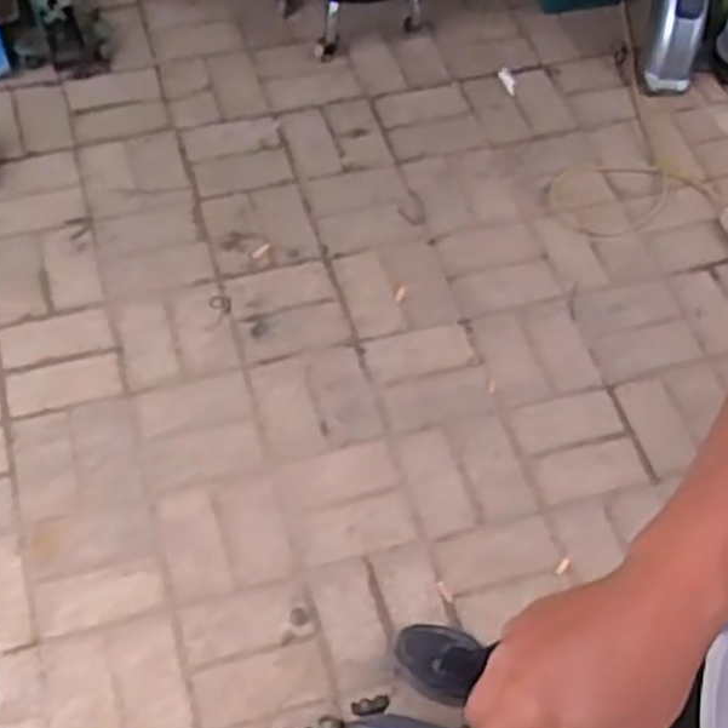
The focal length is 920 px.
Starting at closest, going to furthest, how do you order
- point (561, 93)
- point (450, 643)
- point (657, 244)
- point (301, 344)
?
point (450, 643) < point (301, 344) < point (657, 244) < point (561, 93)

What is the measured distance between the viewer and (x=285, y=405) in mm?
1525

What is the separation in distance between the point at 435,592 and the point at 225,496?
0.362 metres

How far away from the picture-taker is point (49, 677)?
1.261 meters

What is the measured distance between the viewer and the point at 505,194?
1.813 meters

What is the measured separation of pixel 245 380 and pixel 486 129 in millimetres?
730

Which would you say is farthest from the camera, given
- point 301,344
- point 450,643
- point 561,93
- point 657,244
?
point 561,93

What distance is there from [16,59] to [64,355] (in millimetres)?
655

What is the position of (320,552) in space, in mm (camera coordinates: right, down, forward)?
(-67, 295, 1392)

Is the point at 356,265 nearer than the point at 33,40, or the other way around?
the point at 356,265

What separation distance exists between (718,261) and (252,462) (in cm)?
92.7

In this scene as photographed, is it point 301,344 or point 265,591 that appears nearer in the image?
point 265,591

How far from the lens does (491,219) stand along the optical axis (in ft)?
5.837

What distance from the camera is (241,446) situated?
1490 mm

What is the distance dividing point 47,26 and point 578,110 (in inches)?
40.37

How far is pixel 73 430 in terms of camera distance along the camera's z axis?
1488 millimetres

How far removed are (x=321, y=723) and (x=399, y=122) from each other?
117.0cm

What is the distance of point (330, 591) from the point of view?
1342 millimetres

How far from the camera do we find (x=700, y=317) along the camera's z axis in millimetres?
1668

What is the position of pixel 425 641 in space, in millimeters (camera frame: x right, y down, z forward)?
(88, 398, 1271)

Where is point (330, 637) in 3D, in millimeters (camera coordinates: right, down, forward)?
(-50, 404, 1312)

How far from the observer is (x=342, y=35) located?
1999 millimetres

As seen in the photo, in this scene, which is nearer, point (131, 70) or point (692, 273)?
point (692, 273)
